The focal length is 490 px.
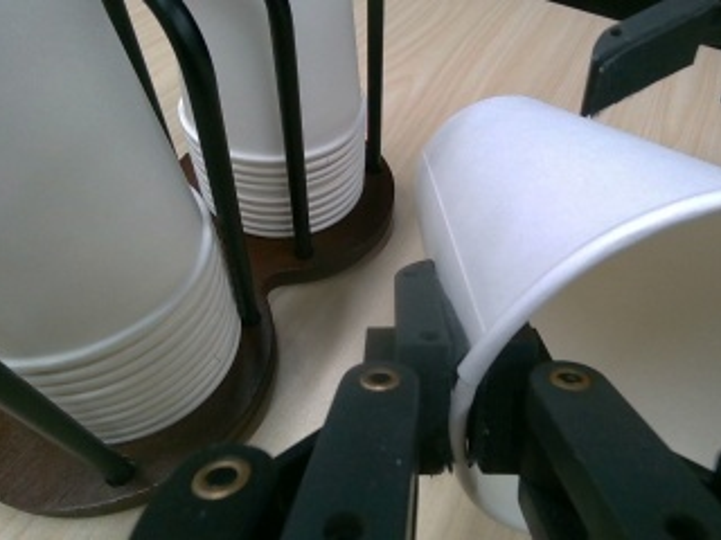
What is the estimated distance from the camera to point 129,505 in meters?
0.156

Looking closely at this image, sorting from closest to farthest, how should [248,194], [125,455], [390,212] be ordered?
[125,455] → [248,194] → [390,212]

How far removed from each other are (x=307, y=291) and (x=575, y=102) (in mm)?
230

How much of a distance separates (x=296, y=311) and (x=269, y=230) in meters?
0.037

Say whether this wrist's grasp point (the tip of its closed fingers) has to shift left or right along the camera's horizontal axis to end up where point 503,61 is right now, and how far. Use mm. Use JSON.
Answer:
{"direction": "right", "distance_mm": 86}

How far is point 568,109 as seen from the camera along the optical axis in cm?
31.0

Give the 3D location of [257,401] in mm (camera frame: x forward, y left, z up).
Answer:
(175, 36, -47)

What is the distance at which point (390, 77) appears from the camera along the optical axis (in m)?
0.328

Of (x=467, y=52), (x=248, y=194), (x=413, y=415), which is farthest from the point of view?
(x=467, y=52)

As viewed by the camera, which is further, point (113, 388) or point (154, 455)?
point (154, 455)

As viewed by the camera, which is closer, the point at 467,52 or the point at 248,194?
the point at 248,194

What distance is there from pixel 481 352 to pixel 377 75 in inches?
6.64

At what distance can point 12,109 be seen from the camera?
0.281 ft

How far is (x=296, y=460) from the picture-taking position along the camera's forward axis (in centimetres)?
6.6

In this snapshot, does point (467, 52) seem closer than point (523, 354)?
No

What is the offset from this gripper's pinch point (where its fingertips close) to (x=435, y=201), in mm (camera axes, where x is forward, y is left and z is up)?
(18, -2, 25)

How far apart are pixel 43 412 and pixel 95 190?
0.053 meters

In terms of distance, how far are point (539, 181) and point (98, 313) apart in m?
0.103

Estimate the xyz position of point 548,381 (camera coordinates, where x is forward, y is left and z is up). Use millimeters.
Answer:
(68, -27, -16)

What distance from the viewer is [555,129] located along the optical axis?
101mm

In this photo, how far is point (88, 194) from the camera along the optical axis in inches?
4.06

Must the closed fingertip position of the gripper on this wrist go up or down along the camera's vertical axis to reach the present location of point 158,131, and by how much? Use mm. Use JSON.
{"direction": "up", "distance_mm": 41}

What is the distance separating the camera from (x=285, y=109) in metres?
0.155

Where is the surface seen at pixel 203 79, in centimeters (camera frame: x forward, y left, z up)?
(11.1, 3.5, 4.3)

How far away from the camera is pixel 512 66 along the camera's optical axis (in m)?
0.344

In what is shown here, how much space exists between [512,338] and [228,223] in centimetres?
9.6

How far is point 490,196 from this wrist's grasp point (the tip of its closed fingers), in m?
0.028
